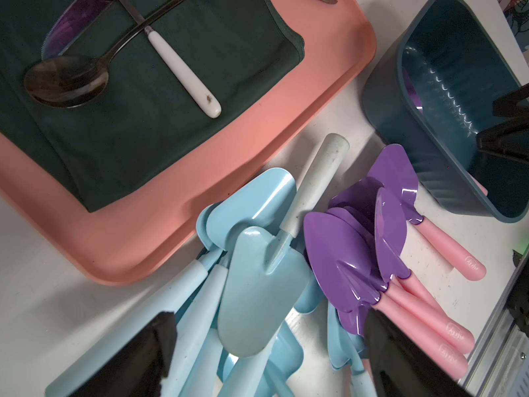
Q: What left/right and up/down correction puts the dark blue oblong storage box located at (x=447, y=54) dead ahead of the jaws, in mm?
A: 241mm to the right, then 109mm up
Q: In 3D, how far are the fingertips from the purple shovel located at (x=392, y=170), in mm?
A: Approximately 237mm
Q: Tool tip moves 400mm along its heading. Still short of the dark blue oblong storage box located at (x=447, y=54) afterwards? Write 1 for yes and 0 for no.
A: 0
